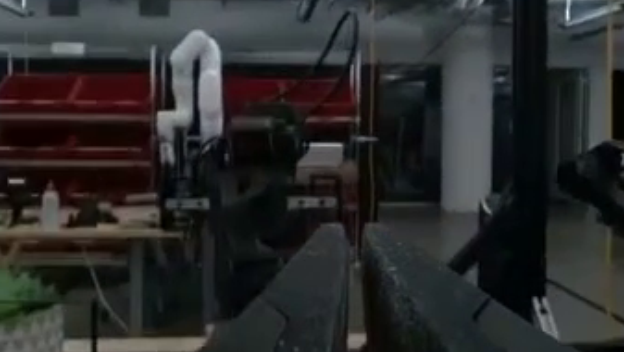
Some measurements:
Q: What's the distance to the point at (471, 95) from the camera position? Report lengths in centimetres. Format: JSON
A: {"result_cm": 512}
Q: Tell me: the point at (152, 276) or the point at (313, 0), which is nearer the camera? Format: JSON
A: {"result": "point at (152, 276)"}
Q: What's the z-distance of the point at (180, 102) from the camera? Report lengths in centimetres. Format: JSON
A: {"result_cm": 298}
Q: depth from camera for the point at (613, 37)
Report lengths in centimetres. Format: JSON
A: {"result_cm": 476}
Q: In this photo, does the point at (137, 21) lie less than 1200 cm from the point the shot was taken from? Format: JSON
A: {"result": true}
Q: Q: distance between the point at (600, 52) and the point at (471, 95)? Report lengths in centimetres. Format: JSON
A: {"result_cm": 106}
